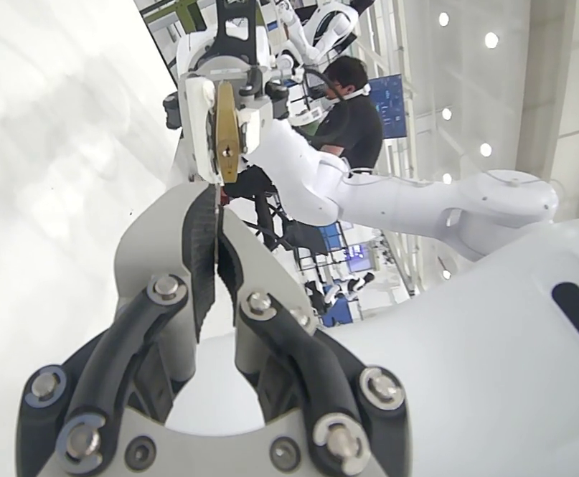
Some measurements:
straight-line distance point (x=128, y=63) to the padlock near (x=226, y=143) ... 0.401 m
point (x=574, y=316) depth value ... 0.326 m
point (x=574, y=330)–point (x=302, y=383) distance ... 0.340 m
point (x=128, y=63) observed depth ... 0.452 m
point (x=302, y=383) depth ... 0.075 m
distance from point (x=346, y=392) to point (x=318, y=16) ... 2.700 m
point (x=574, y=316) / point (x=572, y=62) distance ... 4.302 m
